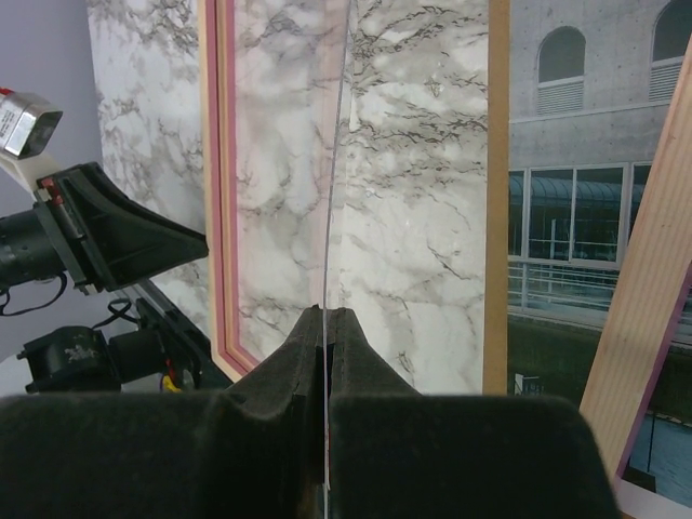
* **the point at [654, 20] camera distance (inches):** 5.4
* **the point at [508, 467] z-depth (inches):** 1.2
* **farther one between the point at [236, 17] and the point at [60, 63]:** point at [60, 63]
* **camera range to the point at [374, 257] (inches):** 10.1
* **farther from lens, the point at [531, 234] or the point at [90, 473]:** point at [531, 234]
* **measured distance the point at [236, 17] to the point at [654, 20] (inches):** 11.0
